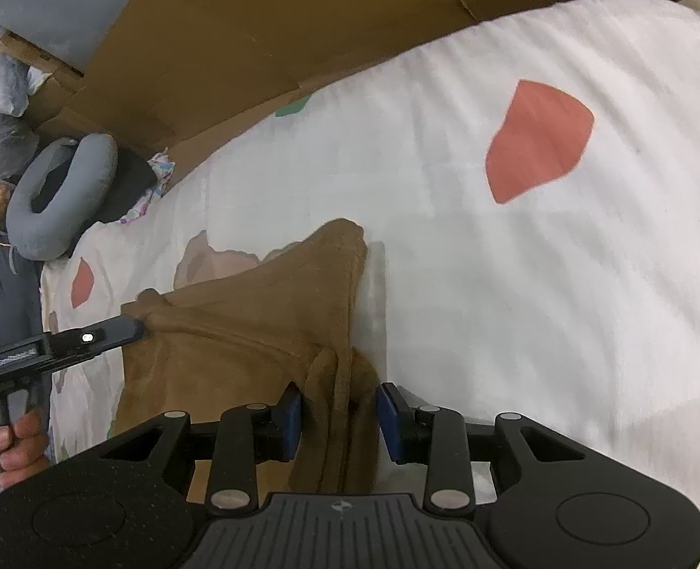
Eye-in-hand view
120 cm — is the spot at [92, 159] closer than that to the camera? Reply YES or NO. YES
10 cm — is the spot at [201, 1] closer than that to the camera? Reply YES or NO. NO
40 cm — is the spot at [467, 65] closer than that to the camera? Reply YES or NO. YES
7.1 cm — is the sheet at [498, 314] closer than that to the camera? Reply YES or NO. NO
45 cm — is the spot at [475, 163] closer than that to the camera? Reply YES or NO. YES
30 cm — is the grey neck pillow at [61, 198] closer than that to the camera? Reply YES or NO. NO
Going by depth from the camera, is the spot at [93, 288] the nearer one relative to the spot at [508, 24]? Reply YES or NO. NO
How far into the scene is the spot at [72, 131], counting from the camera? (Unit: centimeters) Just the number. 52.1
